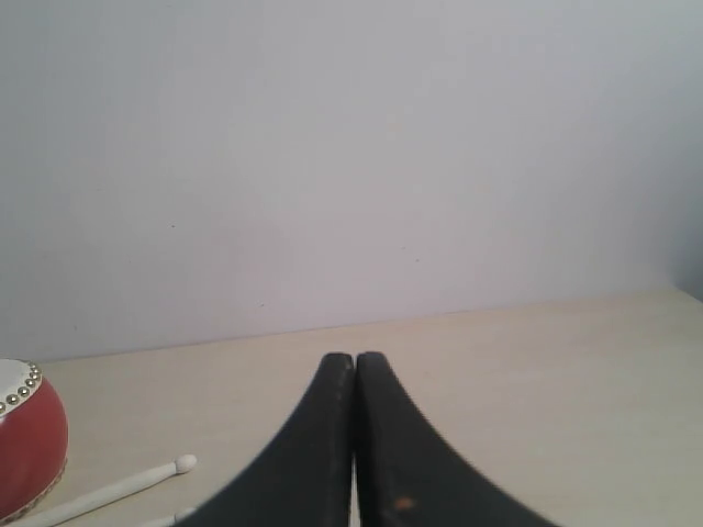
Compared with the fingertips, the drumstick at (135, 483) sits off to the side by 17.8 centimeters left.
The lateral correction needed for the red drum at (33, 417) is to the left.
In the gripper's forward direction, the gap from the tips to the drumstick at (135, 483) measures 25.9 centimeters.
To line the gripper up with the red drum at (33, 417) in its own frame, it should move 25.5 centimeters left and 21.2 centimeters down.
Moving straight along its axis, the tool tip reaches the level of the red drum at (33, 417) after 26.8 centimeters.
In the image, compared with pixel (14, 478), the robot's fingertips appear higher.
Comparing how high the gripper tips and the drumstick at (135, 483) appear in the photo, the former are higher.
